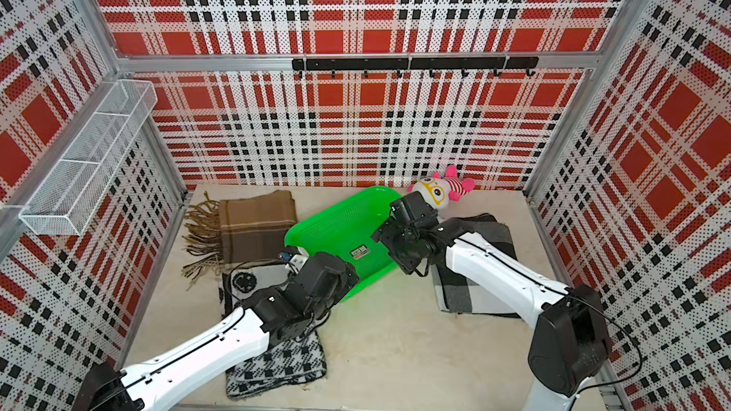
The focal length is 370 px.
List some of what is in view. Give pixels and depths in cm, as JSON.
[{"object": "black hook rail", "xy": [365, 64], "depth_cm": 89.8}, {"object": "white wire mesh shelf", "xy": [65, 204], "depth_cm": 69.5}]
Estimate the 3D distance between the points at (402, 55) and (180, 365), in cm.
82.3
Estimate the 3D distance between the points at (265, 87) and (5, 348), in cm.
77.4
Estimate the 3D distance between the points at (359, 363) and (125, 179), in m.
0.768
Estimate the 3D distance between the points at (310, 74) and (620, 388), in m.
1.086
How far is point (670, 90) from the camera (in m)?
0.752
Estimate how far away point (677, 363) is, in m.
0.740
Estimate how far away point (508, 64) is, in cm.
90.1
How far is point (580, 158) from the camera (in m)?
1.027
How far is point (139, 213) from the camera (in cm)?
105.0
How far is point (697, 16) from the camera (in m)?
0.696
